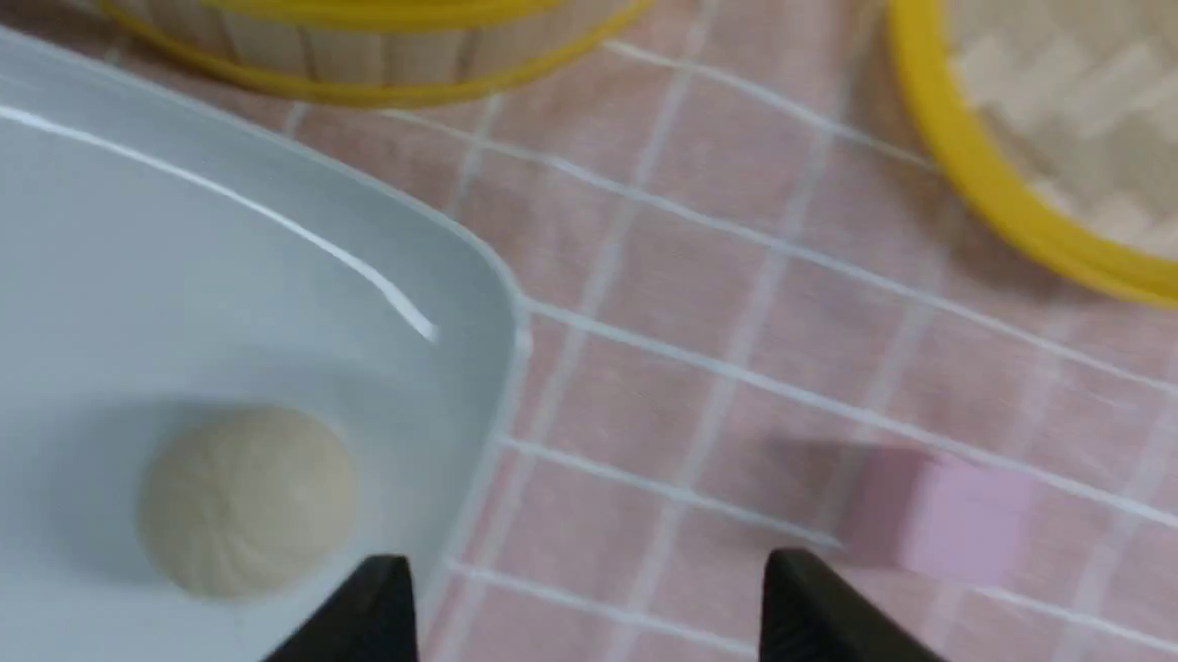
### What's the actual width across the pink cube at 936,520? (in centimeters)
Roughly 3 centimeters.

